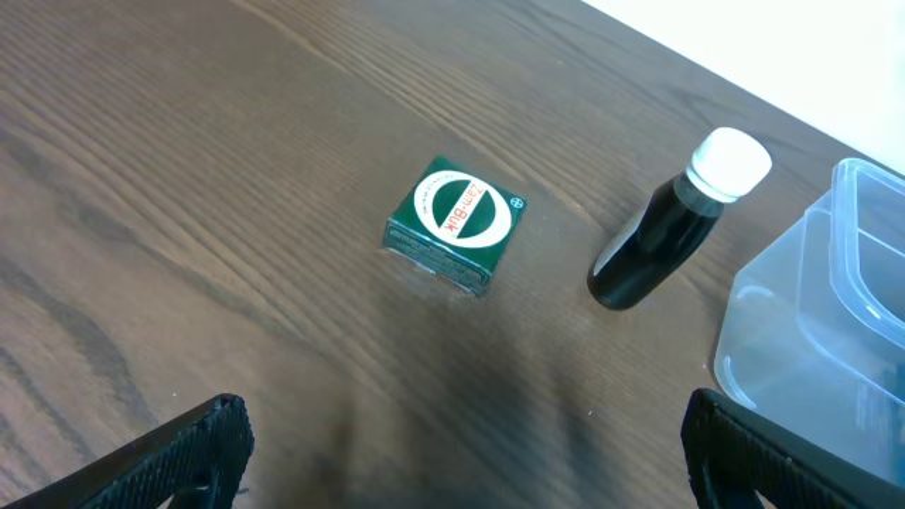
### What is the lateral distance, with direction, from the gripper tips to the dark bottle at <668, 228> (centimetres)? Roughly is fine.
11 centimetres right

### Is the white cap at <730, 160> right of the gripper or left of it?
right

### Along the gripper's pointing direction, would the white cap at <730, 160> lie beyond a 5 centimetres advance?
yes

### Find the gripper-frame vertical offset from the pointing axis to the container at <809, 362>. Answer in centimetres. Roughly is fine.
7 centimetres down

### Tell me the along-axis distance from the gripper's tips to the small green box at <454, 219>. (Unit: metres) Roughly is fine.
0.16 metres

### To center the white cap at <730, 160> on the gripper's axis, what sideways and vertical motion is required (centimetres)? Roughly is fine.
12 centimetres right, then 2 centimetres up

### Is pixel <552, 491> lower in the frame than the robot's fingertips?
yes

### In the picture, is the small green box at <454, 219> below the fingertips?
no

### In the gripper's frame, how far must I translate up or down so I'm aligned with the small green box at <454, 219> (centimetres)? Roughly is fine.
2 centimetres down

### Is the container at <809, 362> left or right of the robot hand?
right

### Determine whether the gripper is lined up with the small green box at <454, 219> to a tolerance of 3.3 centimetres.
yes

